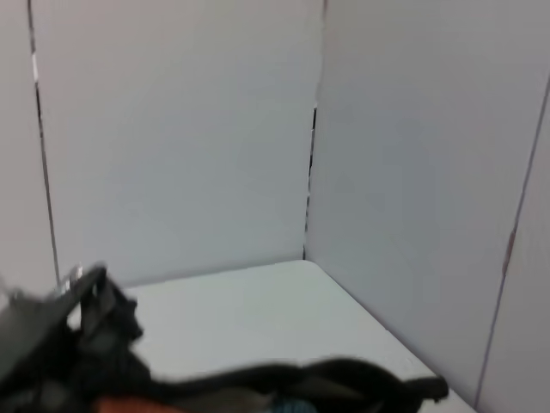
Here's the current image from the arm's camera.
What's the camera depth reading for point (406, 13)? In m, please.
0.627 m

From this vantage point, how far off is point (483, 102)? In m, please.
0.538 m

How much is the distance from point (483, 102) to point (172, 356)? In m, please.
0.461 m

